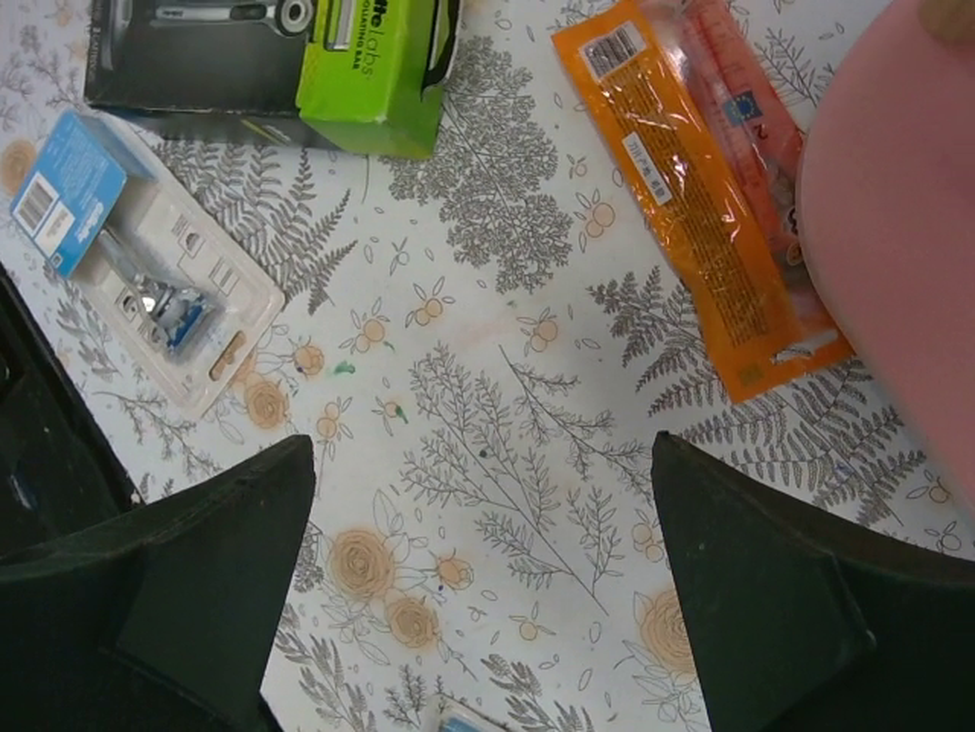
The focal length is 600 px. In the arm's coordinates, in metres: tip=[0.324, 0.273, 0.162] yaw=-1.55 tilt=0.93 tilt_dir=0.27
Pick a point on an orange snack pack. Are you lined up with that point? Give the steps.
Orange snack pack: at (648, 69)
Where the gripper would land if lowered vertically: (581, 417)
Error right in the image ≈ 0.034 m
Error up in the image ≈ 0.150 m
Image right, in the arm's axes = (cos(yaw), sin(yaw)) = (cos(-1.55), sin(-1.55)) = (0.021, -1.000)
Image up, in the arm's axes = (-sin(yaw), cos(yaw)) = (1.000, 0.021)
Move = error right × image right + error up × image up = 0.034 × (0.021, -1.000) + 0.150 × (1.000, 0.021) = (0.151, -0.031) m
New position = tip + move = (0.324, 0.273) + (0.151, -0.031) = (0.475, 0.242) m
Distance to move = √(0.151² + (-0.031)²) = 0.154 m
Lined up (within 0.02 m)? 0.154 ≥ 0.02, so no
